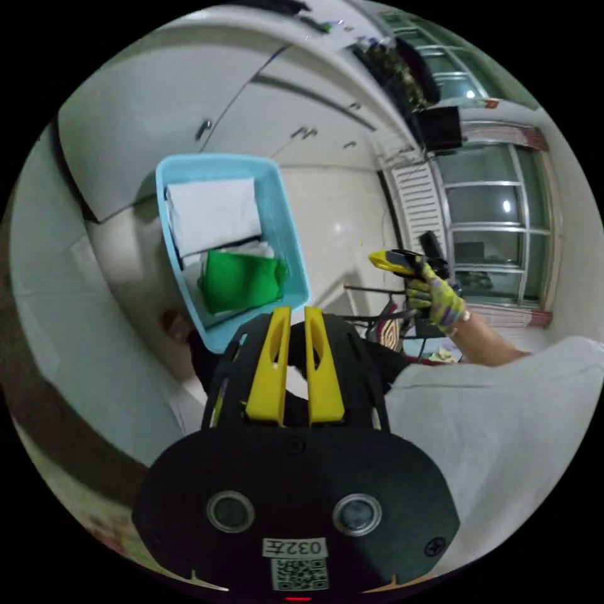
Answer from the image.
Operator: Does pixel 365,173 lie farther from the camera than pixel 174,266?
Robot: yes
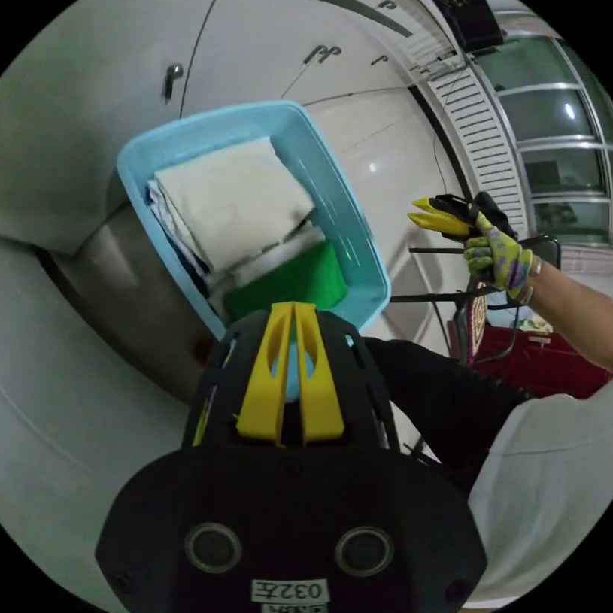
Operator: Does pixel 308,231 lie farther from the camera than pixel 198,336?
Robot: no
